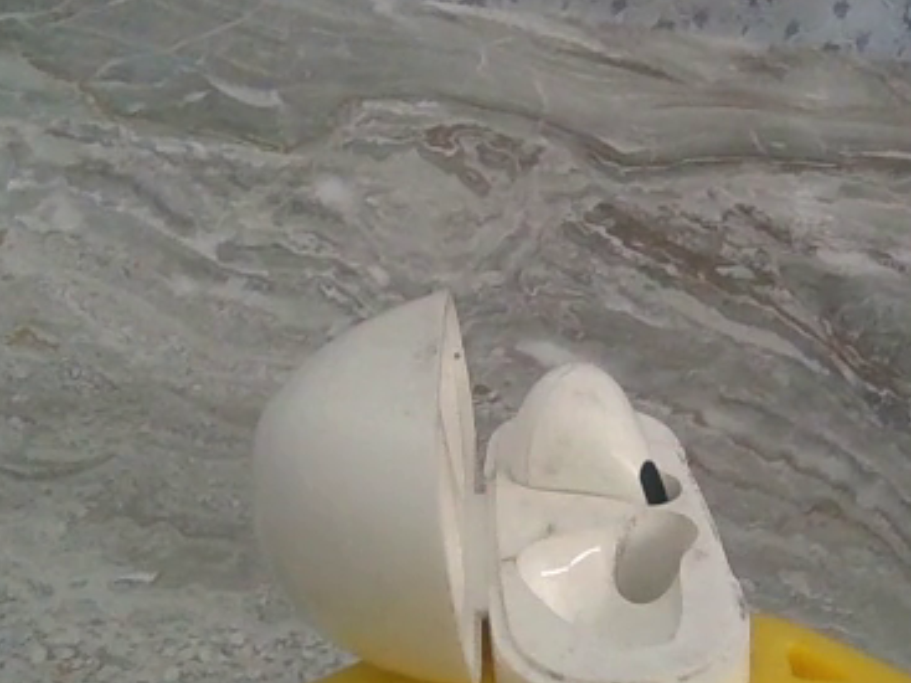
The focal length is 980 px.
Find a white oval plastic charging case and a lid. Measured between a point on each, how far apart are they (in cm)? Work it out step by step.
White oval plastic charging case: at (587, 550), depth ≈ 8.0 cm
Lid: at (368, 507), depth ≈ 6.7 cm
Difference across the image ≈ 1.6 cm
Depth difference = 8.0 - 6.7 = 1.3 cm
Distance = √(difference across the image² + depth difference²) = √(1.6² + 1.3²) = 2.1 cm
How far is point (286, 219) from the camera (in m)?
0.35
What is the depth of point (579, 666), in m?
0.07
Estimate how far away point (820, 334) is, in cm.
38.0
